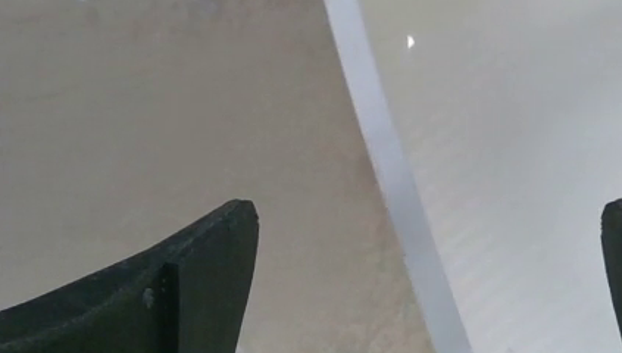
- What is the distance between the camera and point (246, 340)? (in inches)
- 13.6 inches
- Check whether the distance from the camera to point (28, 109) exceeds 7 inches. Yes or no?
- Yes
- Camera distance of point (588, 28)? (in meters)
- 0.354 meters
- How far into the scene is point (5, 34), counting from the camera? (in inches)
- 14.7 inches
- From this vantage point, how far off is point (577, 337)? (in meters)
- 0.333 meters
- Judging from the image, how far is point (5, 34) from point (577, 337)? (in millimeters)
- 352 millimeters
